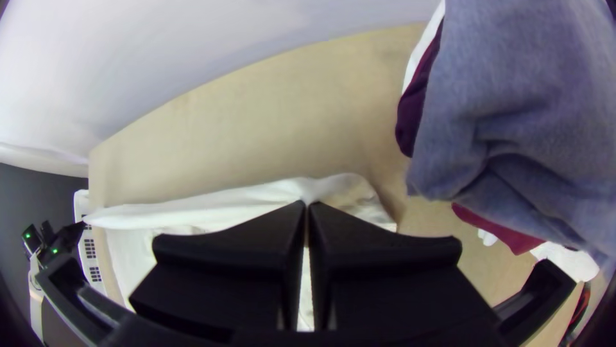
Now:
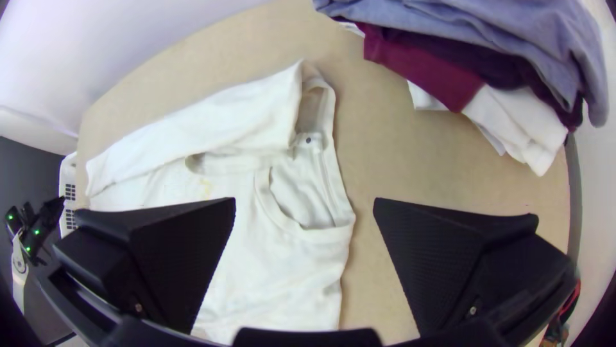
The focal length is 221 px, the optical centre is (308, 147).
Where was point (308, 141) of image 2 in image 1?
hidden
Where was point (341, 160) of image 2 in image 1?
hidden
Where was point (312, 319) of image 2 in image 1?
out of view
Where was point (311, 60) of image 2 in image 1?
[362, 163]
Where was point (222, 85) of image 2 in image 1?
[243, 182]
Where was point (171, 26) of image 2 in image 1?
[167, 70]
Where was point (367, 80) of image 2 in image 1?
hidden
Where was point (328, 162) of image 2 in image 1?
hidden
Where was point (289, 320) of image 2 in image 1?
out of view
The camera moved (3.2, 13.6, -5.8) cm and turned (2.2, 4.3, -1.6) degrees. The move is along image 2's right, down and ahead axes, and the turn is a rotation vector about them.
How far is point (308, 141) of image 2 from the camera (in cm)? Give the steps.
Same point in image 1: hidden, so can't triangulate
Depth by eye ≈ 24.7 cm
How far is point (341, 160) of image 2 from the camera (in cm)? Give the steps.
Same point in image 1: hidden, so can't triangulate
Depth by eye ≈ 23.4 cm
